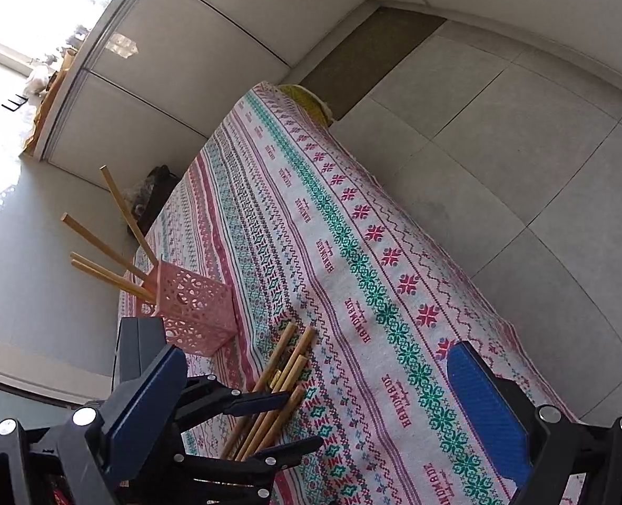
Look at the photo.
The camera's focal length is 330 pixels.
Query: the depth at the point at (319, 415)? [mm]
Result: About 240 mm.
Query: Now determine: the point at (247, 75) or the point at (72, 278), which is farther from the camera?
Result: The point at (247, 75).
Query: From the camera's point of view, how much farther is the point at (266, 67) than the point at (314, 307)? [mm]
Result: About 739 mm.
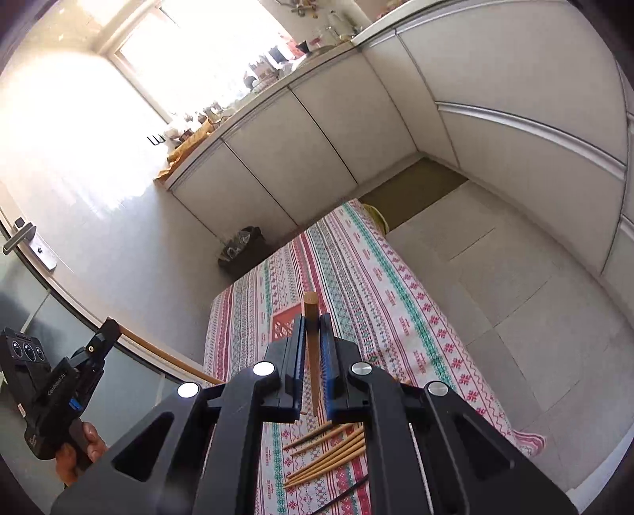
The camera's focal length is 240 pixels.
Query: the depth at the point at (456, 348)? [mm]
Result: About 296 mm.
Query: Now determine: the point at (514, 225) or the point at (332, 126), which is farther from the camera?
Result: The point at (332, 126).
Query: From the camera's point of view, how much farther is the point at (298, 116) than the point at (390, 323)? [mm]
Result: About 596 mm.
